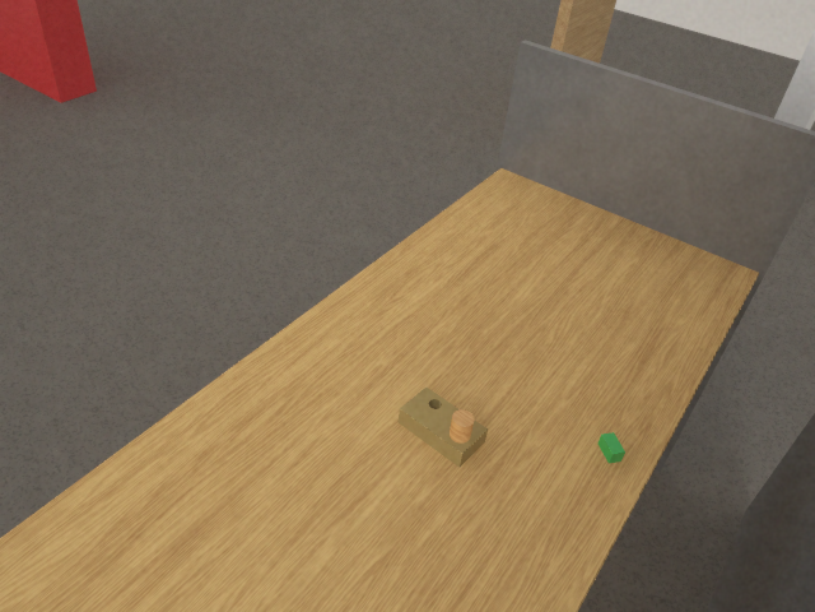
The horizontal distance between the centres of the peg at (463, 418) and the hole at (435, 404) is 6 cm.
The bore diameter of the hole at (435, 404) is 2 cm.
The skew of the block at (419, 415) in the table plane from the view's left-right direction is 41°.
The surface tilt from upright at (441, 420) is 90°.
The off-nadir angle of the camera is 50°.
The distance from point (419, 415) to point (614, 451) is 29 cm.
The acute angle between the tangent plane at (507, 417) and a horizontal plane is 0°.
